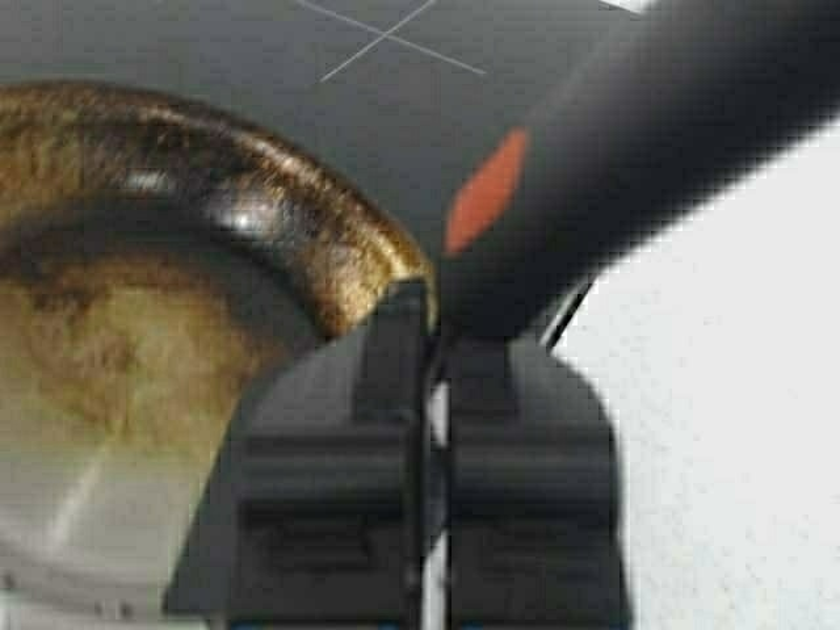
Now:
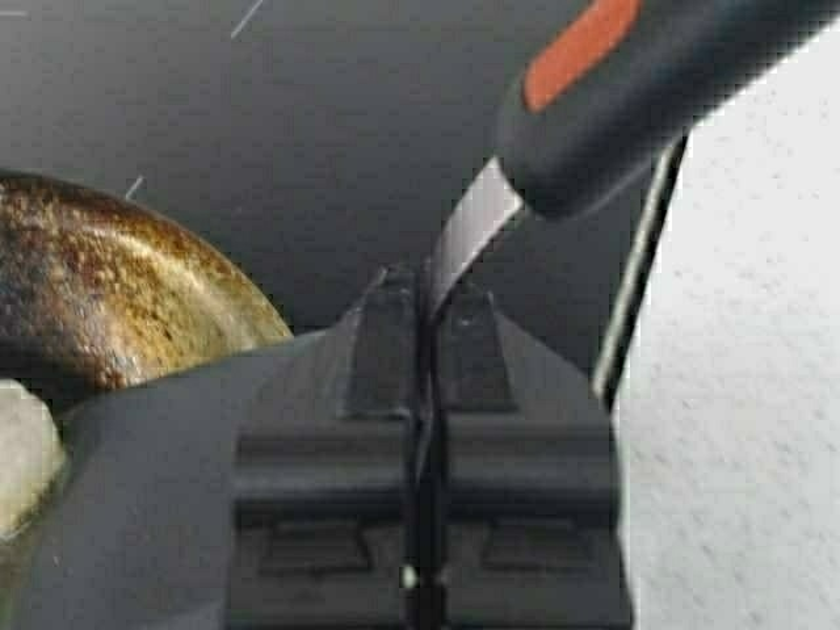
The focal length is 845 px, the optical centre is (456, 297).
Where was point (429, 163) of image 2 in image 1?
[437, 223]
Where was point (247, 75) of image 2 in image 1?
[320, 123]
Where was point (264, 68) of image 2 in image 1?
[333, 123]
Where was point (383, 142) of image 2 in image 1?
[409, 200]
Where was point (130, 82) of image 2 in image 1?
[233, 98]
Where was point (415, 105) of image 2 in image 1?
[434, 184]
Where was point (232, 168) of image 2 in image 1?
hidden
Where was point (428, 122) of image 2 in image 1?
[440, 198]
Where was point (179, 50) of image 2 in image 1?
[272, 88]
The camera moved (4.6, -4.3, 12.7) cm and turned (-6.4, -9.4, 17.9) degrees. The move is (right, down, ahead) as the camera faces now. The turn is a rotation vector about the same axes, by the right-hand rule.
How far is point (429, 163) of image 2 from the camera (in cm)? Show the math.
Match in image 1: (437, 223)
Lens distortion: small
With the camera's turn undone = (437, 223) rotated by (6.4, 9.4, -17.9) degrees = (538, 115)
Parallax in x = 538 - 429 = 109 px
Pixels from centre = 538 - 456 = 82 px
Depth = (focal length * move right - pixels from centre * move ahead) / parallax = (845 * 4.6 - 82 * 12.7) / 109 = (3887 - 1041.4) / 109 = 2845.6 / 109 = 26.1 cm
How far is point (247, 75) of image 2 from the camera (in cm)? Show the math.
Match in image 1: (320, 123)
Lens distortion: small
With the camera's turn undone = (320, 123) rotated by (6.4, 9.4, -17.9) degrees = (394, 57)
Parallax in x = 394 - 247 = 147 px
Pixels from centre = 394 - 456 = -62 px
Depth = (focal length * move right - pixels from centre * move ahead) / parallax = (845 * 4.6 - (-62) * 12.7) / 147 = (3887 - (-787.4)) / 147 = 4674.4 / 147 = 31.8 cm
